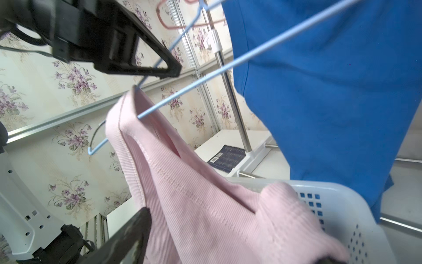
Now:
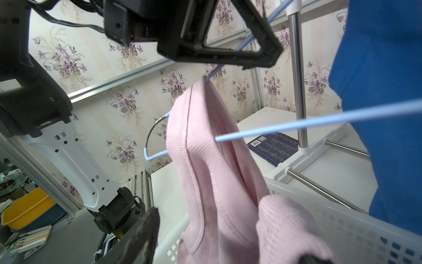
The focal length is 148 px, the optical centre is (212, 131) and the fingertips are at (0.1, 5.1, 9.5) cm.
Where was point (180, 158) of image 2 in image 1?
[116, 139]
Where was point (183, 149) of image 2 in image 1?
[117, 131]
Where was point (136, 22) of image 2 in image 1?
[76, 49]
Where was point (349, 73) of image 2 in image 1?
[242, 82]
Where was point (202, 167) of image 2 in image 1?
[135, 144]
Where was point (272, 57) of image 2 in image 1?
[175, 70]
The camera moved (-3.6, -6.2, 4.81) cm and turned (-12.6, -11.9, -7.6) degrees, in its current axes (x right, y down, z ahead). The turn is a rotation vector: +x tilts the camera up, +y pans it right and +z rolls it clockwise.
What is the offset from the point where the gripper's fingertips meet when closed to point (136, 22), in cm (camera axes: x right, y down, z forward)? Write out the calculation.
Same point in image 1: (76, 49)
Lens distortion: small, but non-square pixels can throw off triangulation
Estimated depth ≈ 8.6 cm
Right of the camera ≈ -4.4 cm
Down from the camera ≈ -5.9 cm
Offset = (right, down, depth) − fingertips = (-4.4, -5.9, 8.6) − (0.1, 5.1, 9.5) = (-4.5, -11.0, -0.9) cm
Would closing now pinch that exact spot? no
